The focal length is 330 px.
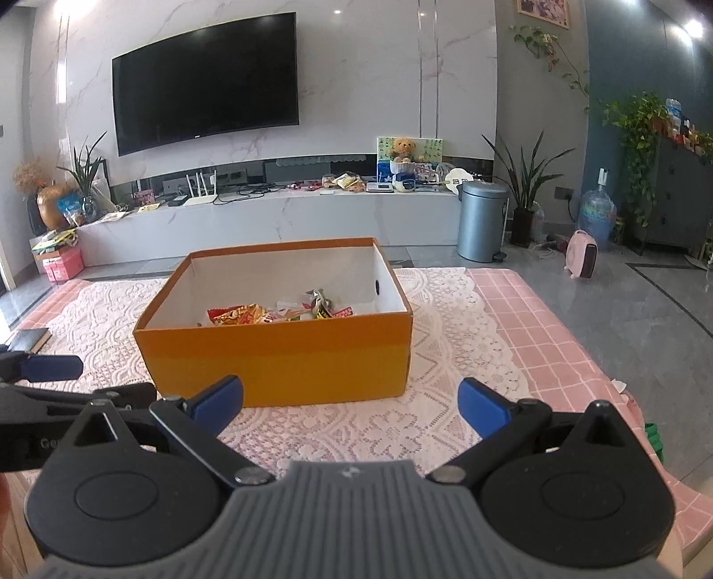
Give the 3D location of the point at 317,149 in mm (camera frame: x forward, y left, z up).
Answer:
(1818, 206, 883)

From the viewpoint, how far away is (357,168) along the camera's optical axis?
75.24 inches

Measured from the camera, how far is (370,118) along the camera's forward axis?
1731 mm

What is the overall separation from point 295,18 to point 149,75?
0.92m

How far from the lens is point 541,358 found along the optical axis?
42.1 cm

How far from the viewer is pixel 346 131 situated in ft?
5.81

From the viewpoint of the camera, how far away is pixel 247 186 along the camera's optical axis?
6.251ft

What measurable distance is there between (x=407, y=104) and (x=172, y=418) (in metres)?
2.03

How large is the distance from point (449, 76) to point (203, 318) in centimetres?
190.8

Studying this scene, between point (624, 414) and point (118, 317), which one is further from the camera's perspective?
point (118, 317)

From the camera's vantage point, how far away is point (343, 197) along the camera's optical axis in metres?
1.72

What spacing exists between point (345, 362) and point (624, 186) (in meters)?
2.73

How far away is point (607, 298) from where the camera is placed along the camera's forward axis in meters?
1.34

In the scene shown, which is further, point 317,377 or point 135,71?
point 135,71

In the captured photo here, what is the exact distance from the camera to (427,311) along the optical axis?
536mm

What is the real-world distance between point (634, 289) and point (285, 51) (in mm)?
2367

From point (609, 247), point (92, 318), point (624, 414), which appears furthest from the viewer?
point (609, 247)

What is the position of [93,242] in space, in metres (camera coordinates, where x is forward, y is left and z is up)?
(1.723, 1.742, 0.382)

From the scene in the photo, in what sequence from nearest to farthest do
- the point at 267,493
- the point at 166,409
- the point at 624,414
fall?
the point at 267,493
the point at 166,409
the point at 624,414

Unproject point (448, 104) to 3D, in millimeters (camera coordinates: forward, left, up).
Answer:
(1689, -571, 1161)

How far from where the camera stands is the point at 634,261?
68.53 inches

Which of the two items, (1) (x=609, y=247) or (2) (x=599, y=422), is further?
(1) (x=609, y=247)

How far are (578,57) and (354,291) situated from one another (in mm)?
2430
